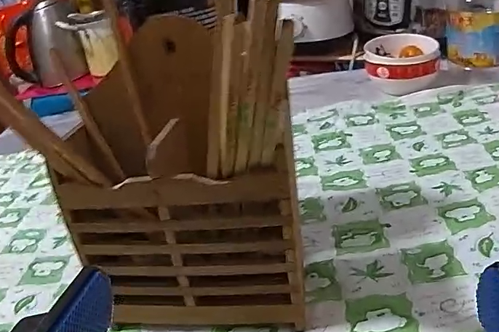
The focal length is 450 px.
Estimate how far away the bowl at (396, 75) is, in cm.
68.1
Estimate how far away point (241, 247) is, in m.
0.248
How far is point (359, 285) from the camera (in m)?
0.301
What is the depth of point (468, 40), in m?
0.657
